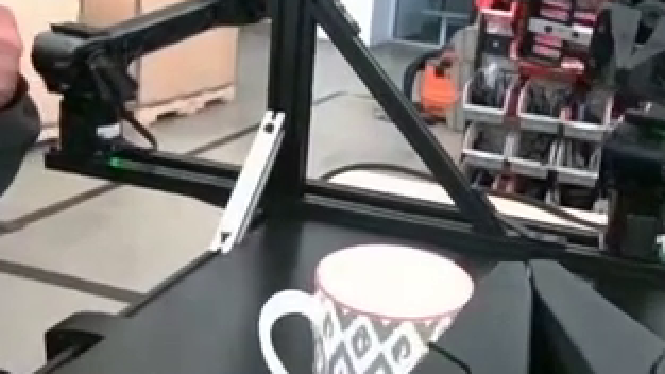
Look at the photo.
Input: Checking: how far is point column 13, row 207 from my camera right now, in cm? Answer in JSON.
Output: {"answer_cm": 306.0}
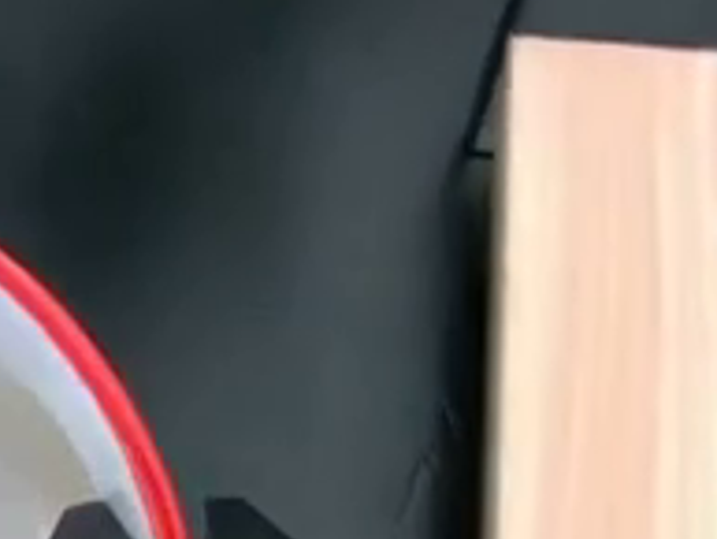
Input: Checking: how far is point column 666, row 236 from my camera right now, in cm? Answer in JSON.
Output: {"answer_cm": 32.1}
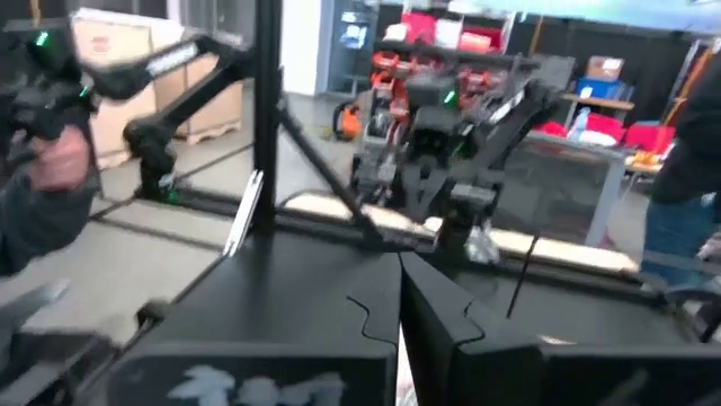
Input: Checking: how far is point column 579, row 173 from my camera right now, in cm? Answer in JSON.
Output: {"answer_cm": 116.3}
